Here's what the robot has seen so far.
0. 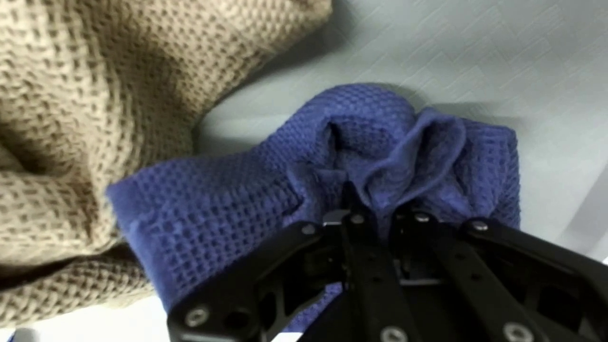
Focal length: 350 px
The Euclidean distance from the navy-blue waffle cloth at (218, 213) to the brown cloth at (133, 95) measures 0.049 m.
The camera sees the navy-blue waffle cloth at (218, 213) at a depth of 0.123 m.
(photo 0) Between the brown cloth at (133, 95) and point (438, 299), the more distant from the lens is the brown cloth at (133, 95).
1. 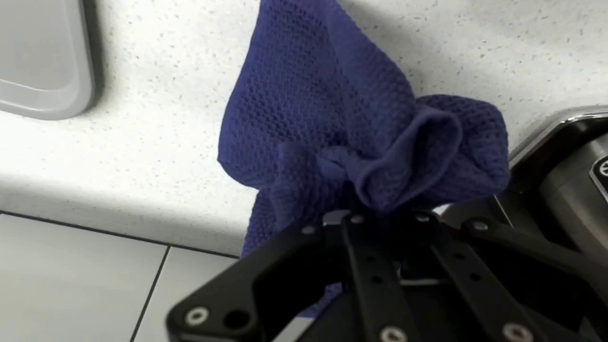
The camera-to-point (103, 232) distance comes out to 0.438 m.
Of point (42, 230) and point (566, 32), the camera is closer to point (566, 32).
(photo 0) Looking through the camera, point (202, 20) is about 0.110 m away.
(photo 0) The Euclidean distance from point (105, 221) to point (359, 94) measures 0.104 m.
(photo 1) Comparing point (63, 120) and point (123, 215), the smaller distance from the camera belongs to point (63, 120).
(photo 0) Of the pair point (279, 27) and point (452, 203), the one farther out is point (452, 203).
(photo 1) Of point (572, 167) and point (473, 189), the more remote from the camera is point (572, 167).
